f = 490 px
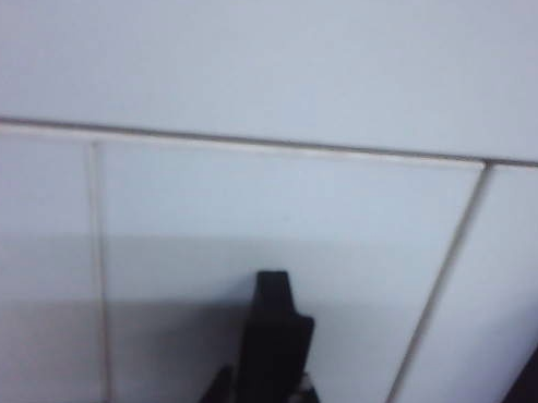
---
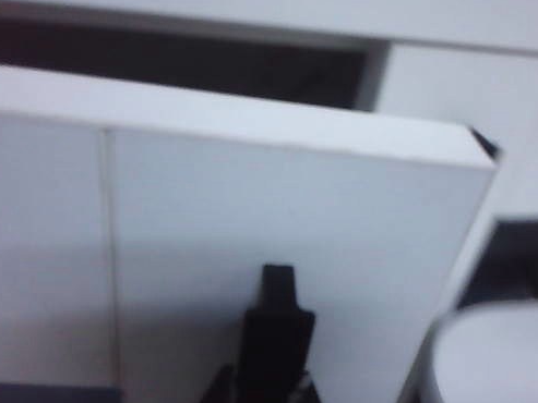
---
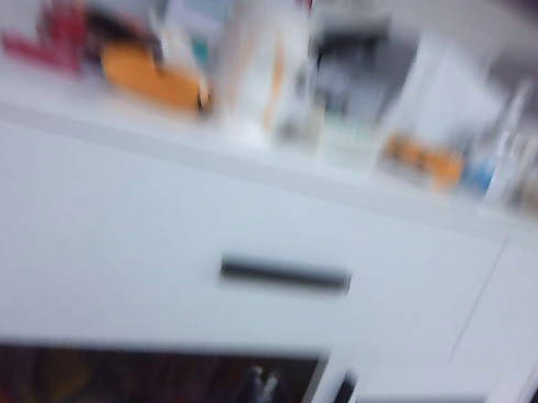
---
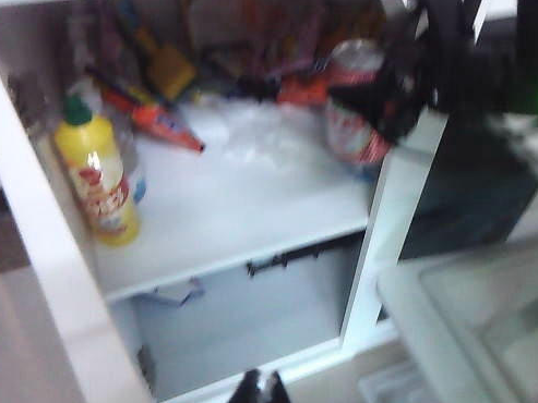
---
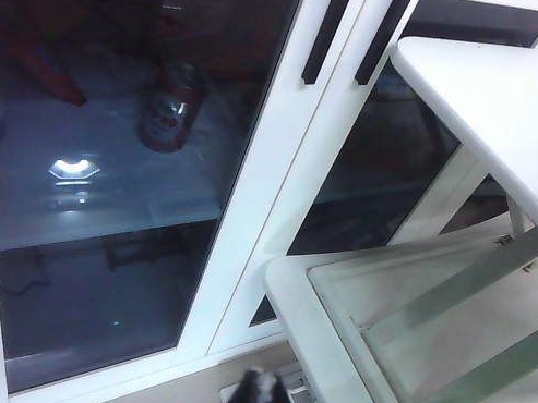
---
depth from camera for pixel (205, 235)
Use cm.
Maybe 72 cm.

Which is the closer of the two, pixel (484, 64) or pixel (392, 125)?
The nearer one is pixel (484, 64).

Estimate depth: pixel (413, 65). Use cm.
That's 47 cm.

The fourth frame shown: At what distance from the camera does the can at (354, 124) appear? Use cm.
Close to 46 cm.

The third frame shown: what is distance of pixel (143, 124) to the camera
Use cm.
Estimated at 41 cm.

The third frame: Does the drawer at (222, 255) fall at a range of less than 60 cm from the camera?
Yes

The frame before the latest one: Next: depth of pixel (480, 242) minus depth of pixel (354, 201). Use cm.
The gap is 12 cm.

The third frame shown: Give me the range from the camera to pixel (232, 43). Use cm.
I'd say 50 cm.

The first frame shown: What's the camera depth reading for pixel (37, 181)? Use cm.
9 cm.

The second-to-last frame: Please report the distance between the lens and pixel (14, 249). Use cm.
It's roughly 130 cm from the lens.

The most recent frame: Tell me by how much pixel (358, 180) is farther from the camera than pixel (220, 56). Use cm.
It's 25 cm deeper.

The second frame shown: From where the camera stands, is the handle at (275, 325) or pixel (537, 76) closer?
That would be the handle at (275, 325).

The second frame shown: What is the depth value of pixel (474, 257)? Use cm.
I'd estimate 23 cm.

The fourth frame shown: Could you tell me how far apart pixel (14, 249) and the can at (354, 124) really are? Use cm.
111 cm

